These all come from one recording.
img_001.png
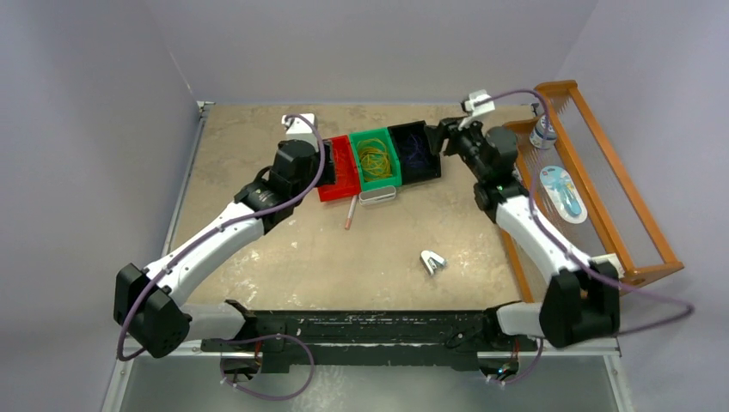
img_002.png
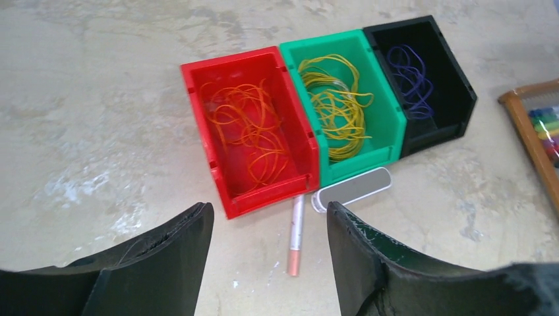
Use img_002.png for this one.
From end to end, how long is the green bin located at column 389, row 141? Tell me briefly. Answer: I'd put the green bin located at column 389, row 141 at 7.2 inches.
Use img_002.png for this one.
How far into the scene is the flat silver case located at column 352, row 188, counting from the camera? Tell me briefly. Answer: Somewhere near 14.1 inches.
